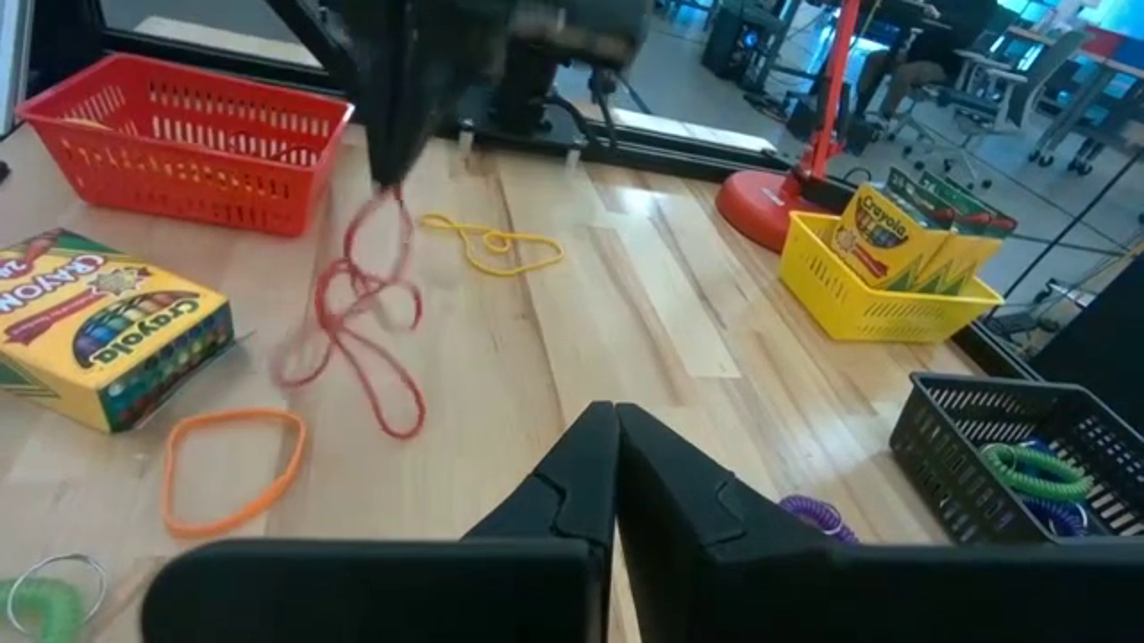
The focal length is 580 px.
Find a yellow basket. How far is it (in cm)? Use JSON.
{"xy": [860, 313], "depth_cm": 43.0}
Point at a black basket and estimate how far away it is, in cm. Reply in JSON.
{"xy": [967, 411], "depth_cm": 37.1}
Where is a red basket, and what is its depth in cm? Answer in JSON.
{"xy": [185, 158], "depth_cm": 32.5}
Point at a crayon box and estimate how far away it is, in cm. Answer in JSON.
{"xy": [113, 327], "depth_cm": 24.8}
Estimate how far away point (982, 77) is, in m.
3.62
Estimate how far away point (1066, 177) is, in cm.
401.6
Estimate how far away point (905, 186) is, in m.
0.45
